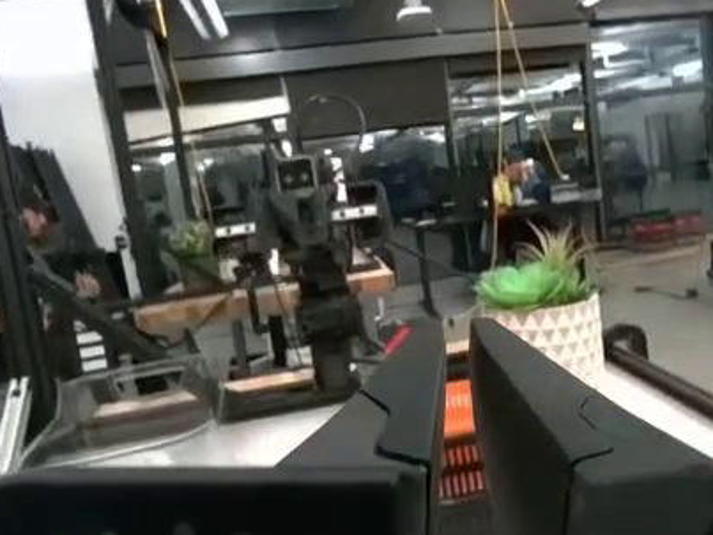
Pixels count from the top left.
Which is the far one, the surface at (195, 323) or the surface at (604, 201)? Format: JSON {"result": "surface at (604, 201)"}
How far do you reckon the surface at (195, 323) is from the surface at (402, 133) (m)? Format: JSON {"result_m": 3.18}
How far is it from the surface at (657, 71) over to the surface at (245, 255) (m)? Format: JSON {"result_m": 5.18}
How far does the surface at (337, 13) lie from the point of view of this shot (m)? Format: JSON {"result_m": 4.58}
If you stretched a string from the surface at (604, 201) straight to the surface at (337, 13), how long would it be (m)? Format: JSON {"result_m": 2.70}
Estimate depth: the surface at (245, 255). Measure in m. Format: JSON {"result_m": 0.61}
